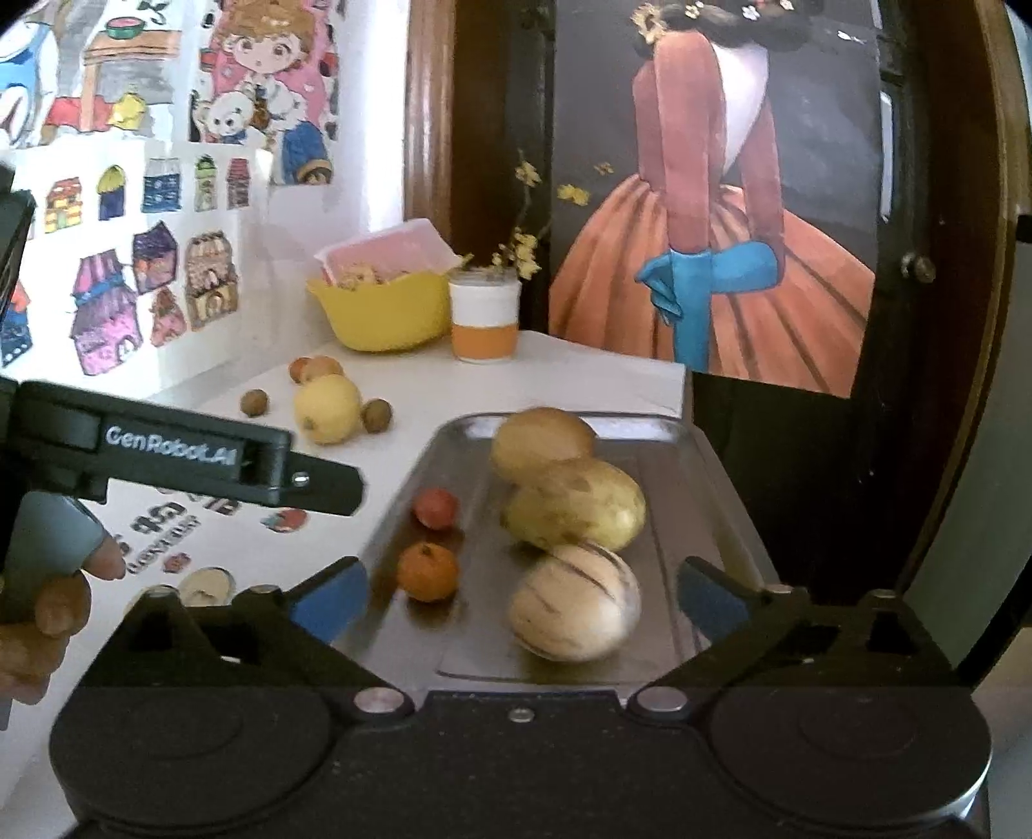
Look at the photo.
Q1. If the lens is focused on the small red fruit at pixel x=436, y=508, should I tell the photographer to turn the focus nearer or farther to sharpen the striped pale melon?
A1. nearer

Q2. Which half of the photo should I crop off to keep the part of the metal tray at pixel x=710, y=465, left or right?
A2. left

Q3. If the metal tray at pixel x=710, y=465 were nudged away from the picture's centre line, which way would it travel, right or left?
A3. right

